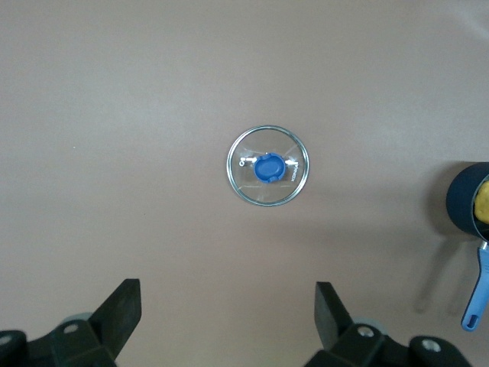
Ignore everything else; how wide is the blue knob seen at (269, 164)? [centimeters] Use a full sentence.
The span of the blue knob seen at (269, 164) from edge to edge is 6.1 cm.
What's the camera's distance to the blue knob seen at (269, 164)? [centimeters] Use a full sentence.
The blue knob seen at (269, 164) appears at a camera distance of 57.7 cm.
